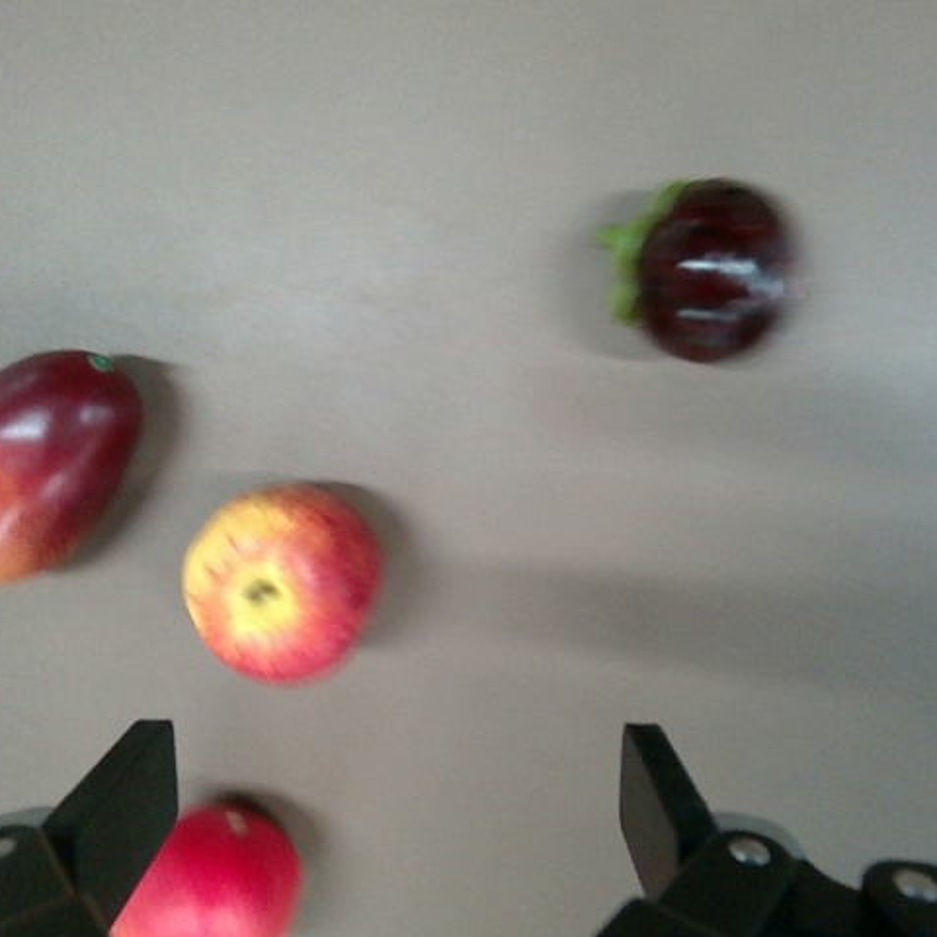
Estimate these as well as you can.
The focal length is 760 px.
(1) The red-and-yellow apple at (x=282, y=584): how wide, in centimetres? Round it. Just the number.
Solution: 7
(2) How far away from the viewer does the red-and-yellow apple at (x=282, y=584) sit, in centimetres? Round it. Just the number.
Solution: 27
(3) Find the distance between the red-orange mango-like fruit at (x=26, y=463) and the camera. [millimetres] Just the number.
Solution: 288
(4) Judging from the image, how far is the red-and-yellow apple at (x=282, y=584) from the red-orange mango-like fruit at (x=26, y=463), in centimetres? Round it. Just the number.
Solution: 11
